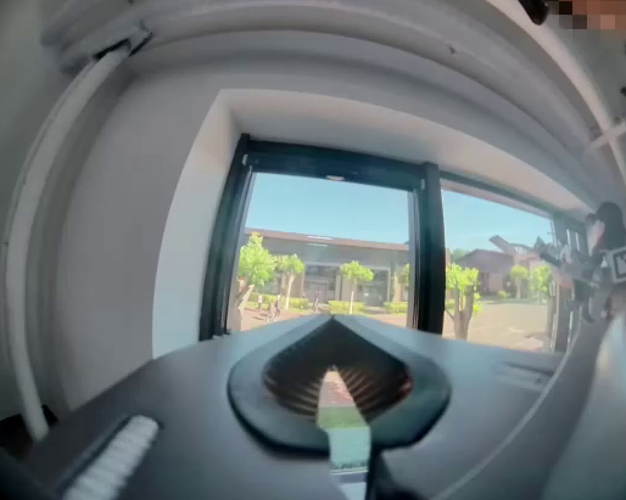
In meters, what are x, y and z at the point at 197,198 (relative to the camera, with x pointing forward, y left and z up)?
(0.532, 0.373, 0.156)

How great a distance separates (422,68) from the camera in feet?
1.397

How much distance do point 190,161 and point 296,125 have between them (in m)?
0.429

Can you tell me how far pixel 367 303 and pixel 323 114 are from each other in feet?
2.590

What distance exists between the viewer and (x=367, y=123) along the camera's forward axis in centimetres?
57.1

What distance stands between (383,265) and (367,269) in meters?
0.076

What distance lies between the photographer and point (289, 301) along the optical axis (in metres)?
0.789

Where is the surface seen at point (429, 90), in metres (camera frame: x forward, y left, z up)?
(0.469, -0.442, 0.604)

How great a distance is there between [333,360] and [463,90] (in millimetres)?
995

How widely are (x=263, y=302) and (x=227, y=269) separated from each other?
20.9cm

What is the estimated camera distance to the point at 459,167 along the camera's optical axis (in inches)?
27.26

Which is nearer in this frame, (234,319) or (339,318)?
(339,318)

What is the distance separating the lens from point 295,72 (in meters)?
0.453

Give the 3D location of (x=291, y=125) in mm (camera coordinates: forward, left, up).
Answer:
(646, 94, 500)

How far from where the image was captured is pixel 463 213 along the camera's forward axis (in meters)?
0.794

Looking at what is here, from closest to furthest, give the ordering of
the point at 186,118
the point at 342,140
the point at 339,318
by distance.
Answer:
the point at 339,318 → the point at 186,118 → the point at 342,140

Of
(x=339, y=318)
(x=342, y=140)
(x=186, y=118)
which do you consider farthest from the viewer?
(x=342, y=140)

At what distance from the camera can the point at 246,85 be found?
1.497ft

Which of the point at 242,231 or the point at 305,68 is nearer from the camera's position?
the point at 305,68

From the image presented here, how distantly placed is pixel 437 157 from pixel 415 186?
178 mm

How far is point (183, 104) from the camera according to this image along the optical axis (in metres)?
0.433

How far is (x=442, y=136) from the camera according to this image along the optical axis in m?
0.539

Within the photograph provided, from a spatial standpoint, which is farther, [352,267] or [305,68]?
[352,267]
